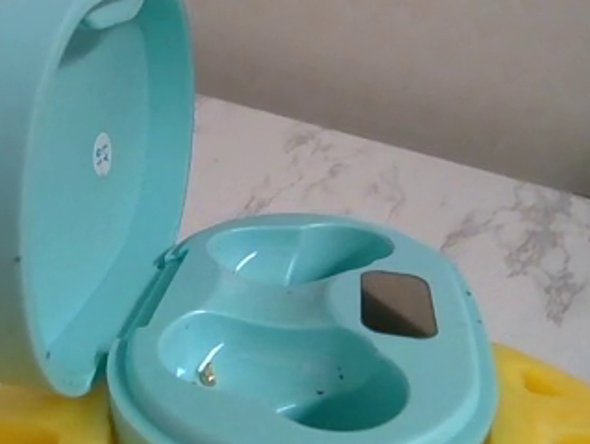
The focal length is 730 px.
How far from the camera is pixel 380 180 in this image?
67.2 cm

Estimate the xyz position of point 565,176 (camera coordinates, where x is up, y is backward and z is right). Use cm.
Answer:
(4.8, -76.6, 28.6)

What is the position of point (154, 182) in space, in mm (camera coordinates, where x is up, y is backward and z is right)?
(6, -105, -20)

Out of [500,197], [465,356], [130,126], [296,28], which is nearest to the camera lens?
[465,356]

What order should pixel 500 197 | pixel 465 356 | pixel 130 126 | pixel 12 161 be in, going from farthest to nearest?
pixel 500 197 → pixel 130 126 → pixel 465 356 → pixel 12 161

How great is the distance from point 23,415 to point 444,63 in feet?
2.32

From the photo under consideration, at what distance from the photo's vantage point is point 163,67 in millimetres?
99

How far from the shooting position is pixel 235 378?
0.08m

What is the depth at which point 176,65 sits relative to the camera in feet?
0.33

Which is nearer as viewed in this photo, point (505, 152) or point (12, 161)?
point (12, 161)

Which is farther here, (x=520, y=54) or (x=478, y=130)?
(x=478, y=130)

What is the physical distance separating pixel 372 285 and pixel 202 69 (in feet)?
2.53

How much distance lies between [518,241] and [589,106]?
18.8cm

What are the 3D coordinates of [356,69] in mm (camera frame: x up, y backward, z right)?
(164, -768, 65)

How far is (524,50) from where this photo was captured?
698mm

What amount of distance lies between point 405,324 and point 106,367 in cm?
3.3

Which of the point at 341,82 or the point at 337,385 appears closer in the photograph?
the point at 337,385

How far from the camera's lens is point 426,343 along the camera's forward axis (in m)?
0.08

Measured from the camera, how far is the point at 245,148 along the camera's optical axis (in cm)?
68.7

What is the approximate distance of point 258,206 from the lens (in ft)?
2.04

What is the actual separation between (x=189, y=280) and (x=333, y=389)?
2.3 centimetres

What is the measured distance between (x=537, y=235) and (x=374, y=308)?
0.58 meters

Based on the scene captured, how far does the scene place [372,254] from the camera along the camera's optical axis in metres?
0.10
